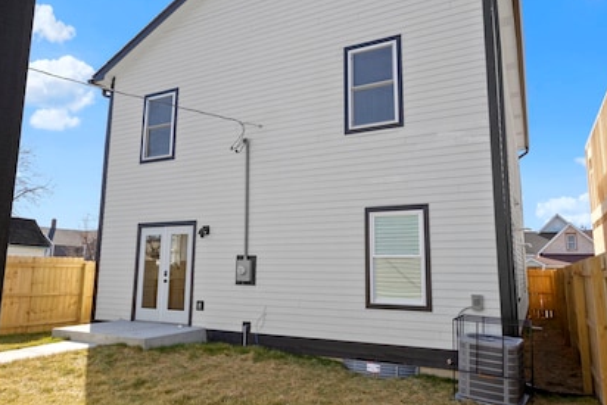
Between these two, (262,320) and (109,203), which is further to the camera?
(109,203)

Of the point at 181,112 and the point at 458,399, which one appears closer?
the point at 458,399

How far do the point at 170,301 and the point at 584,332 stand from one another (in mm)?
7099

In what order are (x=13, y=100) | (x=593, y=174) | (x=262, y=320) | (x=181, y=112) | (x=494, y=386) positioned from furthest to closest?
(x=593, y=174)
(x=181, y=112)
(x=262, y=320)
(x=494, y=386)
(x=13, y=100)

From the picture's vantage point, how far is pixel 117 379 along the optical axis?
609cm

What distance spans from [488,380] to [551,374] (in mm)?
2226

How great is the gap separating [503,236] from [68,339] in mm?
7768

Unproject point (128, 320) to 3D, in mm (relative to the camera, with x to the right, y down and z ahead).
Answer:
(-3548, 2386, 9669)

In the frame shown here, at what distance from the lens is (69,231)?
4721 cm

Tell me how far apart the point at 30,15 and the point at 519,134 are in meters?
15.0

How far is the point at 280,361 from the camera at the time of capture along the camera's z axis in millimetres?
7219

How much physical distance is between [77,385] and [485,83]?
683 centimetres

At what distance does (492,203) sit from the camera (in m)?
6.53

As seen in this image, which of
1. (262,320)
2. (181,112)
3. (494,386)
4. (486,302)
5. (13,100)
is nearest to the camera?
(13,100)

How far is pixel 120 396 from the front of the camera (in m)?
5.37

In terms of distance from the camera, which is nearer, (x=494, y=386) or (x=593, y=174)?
(x=494, y=386)

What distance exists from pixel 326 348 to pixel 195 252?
10.5ft

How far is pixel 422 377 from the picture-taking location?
6619mm

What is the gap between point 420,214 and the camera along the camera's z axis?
23.0 ft

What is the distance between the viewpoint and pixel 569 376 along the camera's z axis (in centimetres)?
681

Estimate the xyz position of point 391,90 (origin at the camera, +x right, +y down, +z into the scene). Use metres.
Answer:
(1.46, -1.87, 7.64)

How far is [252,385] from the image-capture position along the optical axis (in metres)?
5.91

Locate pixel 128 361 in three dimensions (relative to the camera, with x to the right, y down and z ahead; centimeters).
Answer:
(-255, 232, 697)
